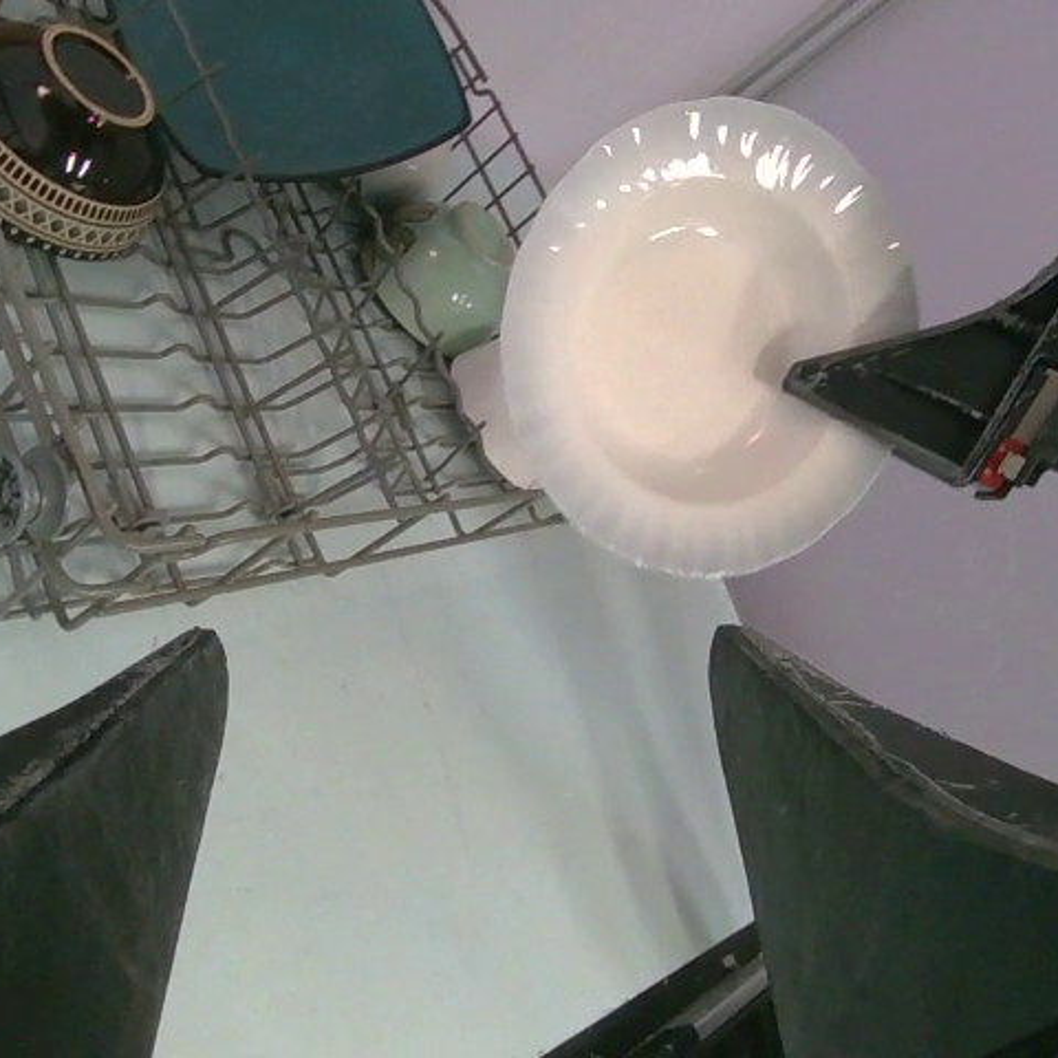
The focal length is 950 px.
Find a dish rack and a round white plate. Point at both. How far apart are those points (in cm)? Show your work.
Dish rack: at (206, 446), depth: about 46.4 cm
Round white plate: at (713, 265), depth: about 38.5 cm
Gap across the image: about 23.9 cm
Depth gap = 46.4 - 38.5 = 7.9 cm
Total distance = sqrt(gap across the image^2 + depth gap^2) = sqrt(23.9^2 + 7.9^2) = 25.2 cm
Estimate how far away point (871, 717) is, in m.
0.101
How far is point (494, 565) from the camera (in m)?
0.605
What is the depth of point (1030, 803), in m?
0.079
